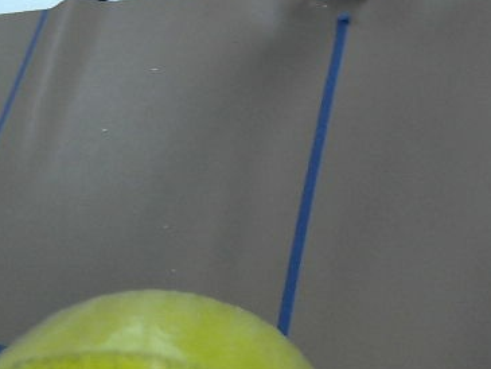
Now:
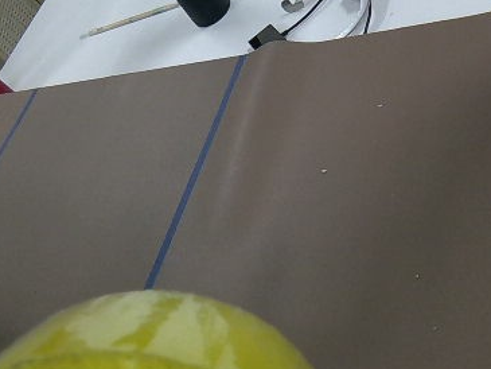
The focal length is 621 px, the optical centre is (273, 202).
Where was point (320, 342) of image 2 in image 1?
[87, 283]
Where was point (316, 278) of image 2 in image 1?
[89, 227]
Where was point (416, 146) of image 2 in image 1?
[177, 109]
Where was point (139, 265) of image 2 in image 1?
out of view
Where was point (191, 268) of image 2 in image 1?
out of view
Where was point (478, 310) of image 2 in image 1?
[203, 254]
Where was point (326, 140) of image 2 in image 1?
[108, 101]
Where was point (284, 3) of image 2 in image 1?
out of view
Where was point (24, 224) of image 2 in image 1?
out of view
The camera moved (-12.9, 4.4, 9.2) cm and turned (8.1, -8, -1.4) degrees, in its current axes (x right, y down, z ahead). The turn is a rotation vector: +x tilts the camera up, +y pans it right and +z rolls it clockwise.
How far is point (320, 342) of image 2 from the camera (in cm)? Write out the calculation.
In image 1: (87, 283)
Lens distortion: small
Corrected for the turn = (87, 283) rotated by (-8.1, 8, 1.4) degrees = (172, 367)
Parallax in x = 172 - 320 = -148 px
Pixels from centre = 172 - 273 = -101 px
Depth = (focal length × move right - pixels from centre × move ahead) / parallax = (621 × (-12.9) - (-101) × 9.2) / (-148) = (-8010.9 - (-929.2)) / (-148) = -7081.7 / (-148) = 47.8 cm
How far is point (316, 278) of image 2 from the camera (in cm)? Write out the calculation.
In image 1: (89, 227)
Lens distortion: small
Corrected for the turn = (89, 227) rotated by (-8.1, 8, 1.4) degrees = (177, 311)
Parallax in x = 177 - 316 = -139 px
Pixels from centre = 177 - 273 = -96 px
Depth = (focal length × move right - pixels from centre × move ahead) / parallax = (621 × (-12.9) - (-96) × 9.2) / (-139) = (-8010.9 - (-883.2)) / (-139) = -7127.7 / (-139) = 51.3 cm
